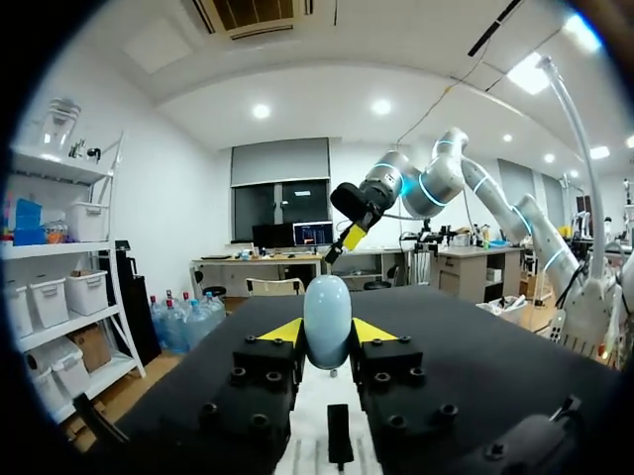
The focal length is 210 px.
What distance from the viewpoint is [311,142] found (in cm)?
300.6

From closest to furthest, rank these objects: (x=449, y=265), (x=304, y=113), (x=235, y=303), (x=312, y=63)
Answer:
(x=312, y=63) → (x=449, y=265) → (x=304, y=113) → (x=235, y=303)

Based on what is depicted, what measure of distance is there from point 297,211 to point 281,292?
183.2 centimetres

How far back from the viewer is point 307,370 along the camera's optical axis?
0.892ft

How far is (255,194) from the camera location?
10.184 ft

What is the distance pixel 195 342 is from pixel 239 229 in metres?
2.095

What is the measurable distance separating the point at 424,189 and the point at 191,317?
1727mm

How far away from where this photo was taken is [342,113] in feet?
7.340

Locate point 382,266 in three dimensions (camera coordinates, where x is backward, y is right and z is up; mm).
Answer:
(-2730, 756, -338)

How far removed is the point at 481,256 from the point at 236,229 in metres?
3.309

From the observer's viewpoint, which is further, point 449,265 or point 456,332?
point 449,265

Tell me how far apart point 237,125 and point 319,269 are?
7.026 ft

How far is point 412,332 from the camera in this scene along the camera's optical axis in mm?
381

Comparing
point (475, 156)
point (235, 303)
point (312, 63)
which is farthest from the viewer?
point (475, 156)

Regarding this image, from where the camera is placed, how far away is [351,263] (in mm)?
2886

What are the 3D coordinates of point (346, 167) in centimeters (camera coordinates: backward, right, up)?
(-301.8, 29.5, 112.1)

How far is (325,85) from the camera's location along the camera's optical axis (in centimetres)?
167.8

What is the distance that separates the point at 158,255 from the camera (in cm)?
164.5

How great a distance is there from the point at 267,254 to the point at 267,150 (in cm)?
167.3

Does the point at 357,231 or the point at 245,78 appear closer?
the point at 357,231

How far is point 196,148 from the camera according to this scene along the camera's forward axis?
229.6 centimetres

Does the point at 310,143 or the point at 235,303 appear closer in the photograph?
the point at 235,303

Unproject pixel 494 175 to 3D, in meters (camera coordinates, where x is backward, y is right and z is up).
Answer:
(-2.890, 3.227, 1.269)
